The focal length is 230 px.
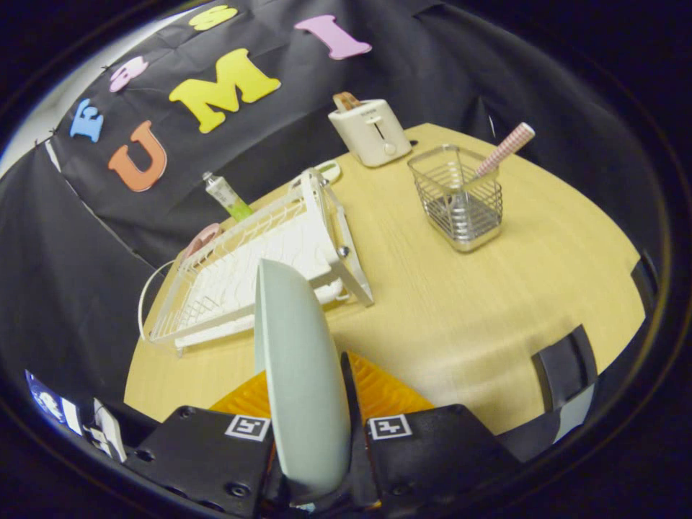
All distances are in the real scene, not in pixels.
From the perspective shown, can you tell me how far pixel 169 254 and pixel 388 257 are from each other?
112.3 cm

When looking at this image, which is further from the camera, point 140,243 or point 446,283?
point 140,243

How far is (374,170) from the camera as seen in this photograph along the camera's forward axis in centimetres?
51.6

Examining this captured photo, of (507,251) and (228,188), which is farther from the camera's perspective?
(228,188)

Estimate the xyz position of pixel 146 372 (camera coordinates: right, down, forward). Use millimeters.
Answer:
(-508, 337, 352)

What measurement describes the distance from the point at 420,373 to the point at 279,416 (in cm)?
15.1

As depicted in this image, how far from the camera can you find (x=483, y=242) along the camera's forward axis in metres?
0.232

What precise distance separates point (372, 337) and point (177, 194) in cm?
96.0

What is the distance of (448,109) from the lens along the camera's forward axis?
0.613 m

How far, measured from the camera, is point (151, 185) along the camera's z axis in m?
0.663

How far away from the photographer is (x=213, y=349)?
313 mm

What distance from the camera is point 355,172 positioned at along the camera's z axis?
554mm

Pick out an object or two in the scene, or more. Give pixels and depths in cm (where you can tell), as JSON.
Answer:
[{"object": "pale grey-green plate", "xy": [296, 360]}, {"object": "white toaster", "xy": [370, 131], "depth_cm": 41.9}, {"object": "dark clamp", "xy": [564, 368]}, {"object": "white wire dish rack", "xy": [246, 271]}, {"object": "wooden table", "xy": [469, 309], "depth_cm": 19.6}, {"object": "metal wire basket", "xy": [459, 199]}]

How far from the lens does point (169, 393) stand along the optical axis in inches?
10.58

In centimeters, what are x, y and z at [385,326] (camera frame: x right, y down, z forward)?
(4.1, 7.8, 22.7)

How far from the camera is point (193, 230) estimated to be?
2.826ft

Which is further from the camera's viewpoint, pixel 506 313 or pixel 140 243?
pixel 140 243

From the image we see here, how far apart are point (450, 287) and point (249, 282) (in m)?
0.320
